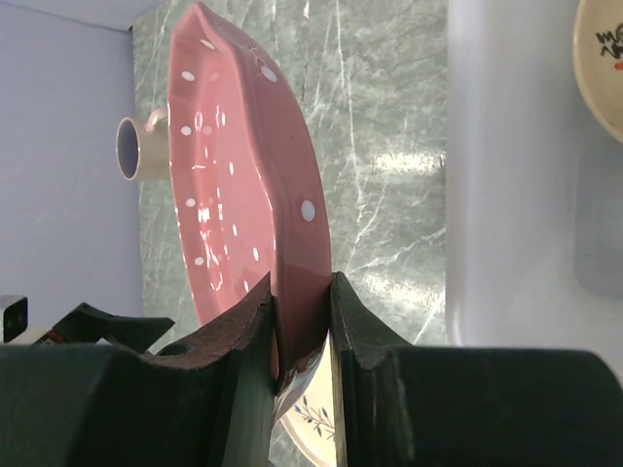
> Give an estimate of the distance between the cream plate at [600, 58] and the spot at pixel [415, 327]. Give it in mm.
256 millimetres or so.
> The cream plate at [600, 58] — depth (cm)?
The camera is 20.7 centimetres from the cream plate at [600, 58].
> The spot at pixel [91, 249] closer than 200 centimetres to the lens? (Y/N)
Y
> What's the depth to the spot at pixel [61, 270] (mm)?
Around 761 millimetres.
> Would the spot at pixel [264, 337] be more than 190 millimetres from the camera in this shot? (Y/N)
N
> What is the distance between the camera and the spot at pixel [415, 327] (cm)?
It's 37.1 centimetres away.
